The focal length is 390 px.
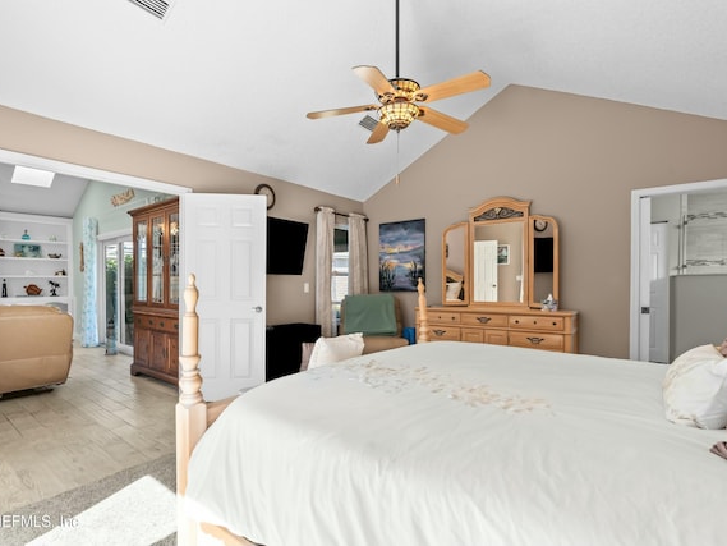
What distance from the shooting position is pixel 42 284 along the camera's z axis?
294 inches

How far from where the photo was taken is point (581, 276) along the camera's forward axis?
3.98 meters

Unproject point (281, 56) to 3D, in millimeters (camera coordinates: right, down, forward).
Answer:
(-634, -1662, 2970)

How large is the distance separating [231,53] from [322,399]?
263cm

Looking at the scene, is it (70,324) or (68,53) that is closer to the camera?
(68,53)

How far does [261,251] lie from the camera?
156 inches

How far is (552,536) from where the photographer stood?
0.77 meters

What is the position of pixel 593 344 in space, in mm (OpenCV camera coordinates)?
(2252, 704, 3910)

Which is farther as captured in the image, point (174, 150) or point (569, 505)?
point (174, 150)

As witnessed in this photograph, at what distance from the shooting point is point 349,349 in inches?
90.7

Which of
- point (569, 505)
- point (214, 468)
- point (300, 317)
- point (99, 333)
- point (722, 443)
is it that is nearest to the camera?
point (569, 505)

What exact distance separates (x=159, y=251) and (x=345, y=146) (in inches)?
101

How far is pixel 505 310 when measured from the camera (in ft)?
13.7

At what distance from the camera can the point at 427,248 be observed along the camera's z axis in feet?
16.4

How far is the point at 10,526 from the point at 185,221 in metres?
2.54

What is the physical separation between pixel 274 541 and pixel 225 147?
3.56 metres

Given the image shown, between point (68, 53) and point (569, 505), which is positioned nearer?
point (569, 505)

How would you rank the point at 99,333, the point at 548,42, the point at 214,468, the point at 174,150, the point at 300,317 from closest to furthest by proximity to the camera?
the point at 214,468
the point at 548,42
the point at 174,150
the point at 300,317
the point at 99,333

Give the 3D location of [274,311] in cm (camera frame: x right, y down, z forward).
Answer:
(-107, 46, 458)

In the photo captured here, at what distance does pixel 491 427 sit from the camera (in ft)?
3.75

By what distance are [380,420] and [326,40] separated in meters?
2.84

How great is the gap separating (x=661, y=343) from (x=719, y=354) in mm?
4124

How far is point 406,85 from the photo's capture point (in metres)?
2.13
